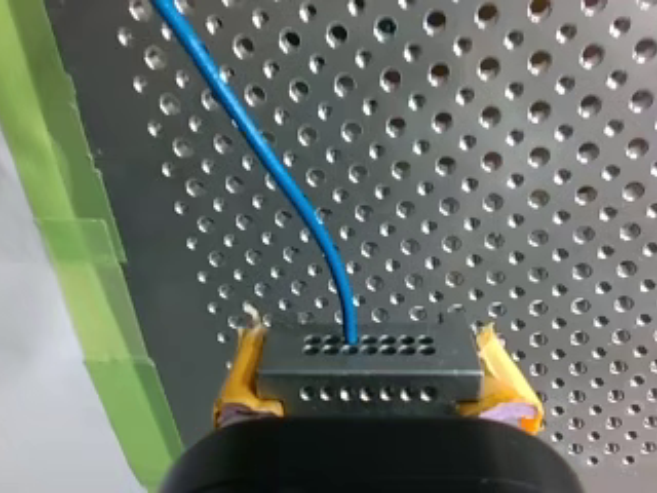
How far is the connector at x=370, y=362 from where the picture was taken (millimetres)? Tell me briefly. The connector at x=370, y=362 is at a depth of 112 millimetres.
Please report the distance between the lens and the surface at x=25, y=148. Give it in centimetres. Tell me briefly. The surface at x=25, y=148 is at a depth of 30.6 centimetres.
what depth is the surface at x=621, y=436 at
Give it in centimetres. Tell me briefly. The surface at x=621, y=436 has a depth from the camera of 34.1 centimetres.
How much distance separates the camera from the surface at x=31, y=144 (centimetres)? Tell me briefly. The depth of the surface at x=31, y=144 is 30.5 centimetres.
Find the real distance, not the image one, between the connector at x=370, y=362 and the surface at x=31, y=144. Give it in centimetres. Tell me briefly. distance from the connector at x=370, y=362 to the surface at x=31, y=144 is roughly 25.3 centimetres
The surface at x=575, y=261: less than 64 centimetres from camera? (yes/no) Yes.
